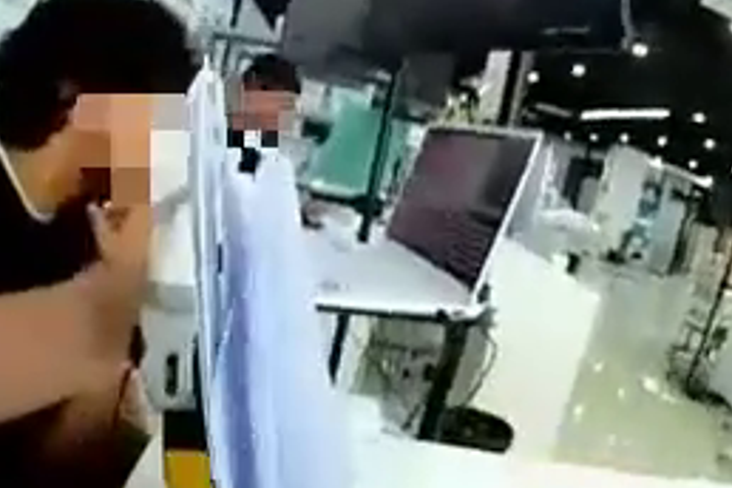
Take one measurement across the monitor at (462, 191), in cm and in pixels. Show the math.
Actual span: about 21.3 cm
Endpoints: (432, 263), (487, 132)
Span in pixels = sqrt((487 - 432)^2 + (263 - 132)^2) = 142 px
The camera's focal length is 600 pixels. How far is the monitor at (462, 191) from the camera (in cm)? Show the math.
Depth = focal length * actual span / span in pixels = 600 * 21.3 / 142 = 90.0 cm
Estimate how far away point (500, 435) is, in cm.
185.5
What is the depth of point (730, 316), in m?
3.934
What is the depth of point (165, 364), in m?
0.286
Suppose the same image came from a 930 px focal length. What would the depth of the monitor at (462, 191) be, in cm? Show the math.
Depth = focal length * actual span / span in pixels = 930 * 21.3 / 142 = 139.5 cm
